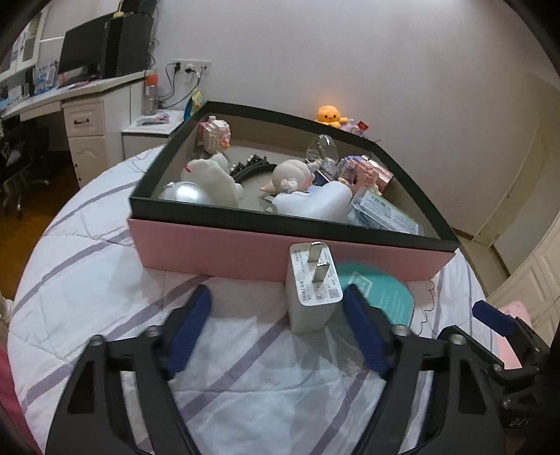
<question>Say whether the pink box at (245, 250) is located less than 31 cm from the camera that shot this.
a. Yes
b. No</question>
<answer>a. Yes</answer>
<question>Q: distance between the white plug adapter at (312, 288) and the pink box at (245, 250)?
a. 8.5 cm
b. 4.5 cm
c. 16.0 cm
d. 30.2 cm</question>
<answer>b. 4.5 cm</answer>
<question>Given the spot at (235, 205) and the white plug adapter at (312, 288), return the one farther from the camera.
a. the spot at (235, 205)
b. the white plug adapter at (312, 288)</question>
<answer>a. the spot at (235, 205)</answer>
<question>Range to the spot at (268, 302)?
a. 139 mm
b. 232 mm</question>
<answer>a. 139 mm</answer>
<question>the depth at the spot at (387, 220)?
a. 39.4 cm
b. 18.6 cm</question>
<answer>b. 18.6 cm</answer>
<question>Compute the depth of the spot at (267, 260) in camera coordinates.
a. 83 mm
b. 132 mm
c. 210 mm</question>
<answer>b. 132 mm</answer>
